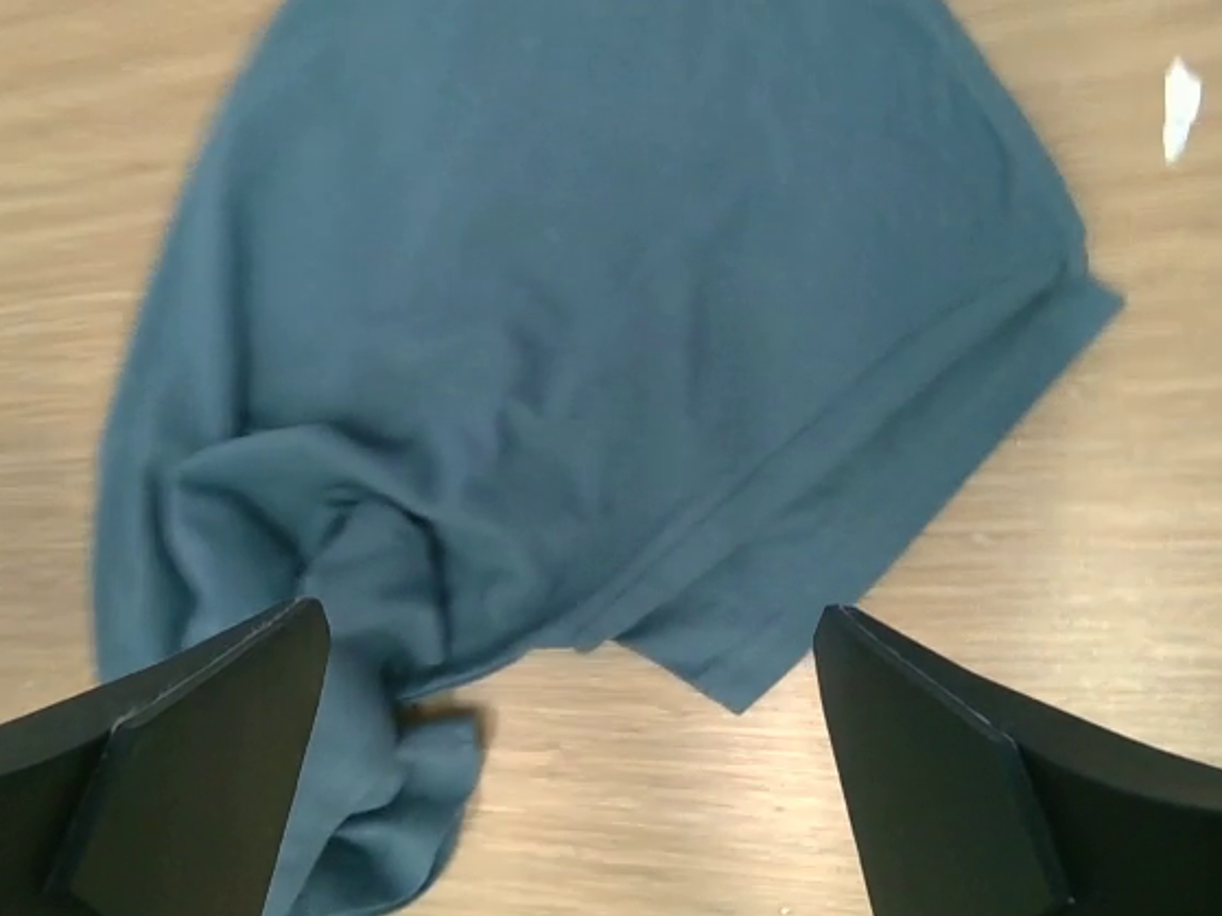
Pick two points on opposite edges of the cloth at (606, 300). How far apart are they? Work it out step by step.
Actual size ≈ 41.7 cm
Opposite edges: (95, 603), (991, 74)
Size in pixels = sqrt((991 - 95)^2 + (603 - 74)^2) = 1041 px
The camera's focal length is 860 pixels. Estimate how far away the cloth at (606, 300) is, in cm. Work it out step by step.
Depth = focal length * actual size / size in pixels = 860 * 41.7 / 1041 = 34.4 cm
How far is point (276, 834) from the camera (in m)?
0.13
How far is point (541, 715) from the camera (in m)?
0.36
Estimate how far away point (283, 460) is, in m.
0.36
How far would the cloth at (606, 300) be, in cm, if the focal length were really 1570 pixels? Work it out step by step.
Depth = focal length * actual size / size in pixels = 1570 * 41.7 / 1041 = 62.9 cm
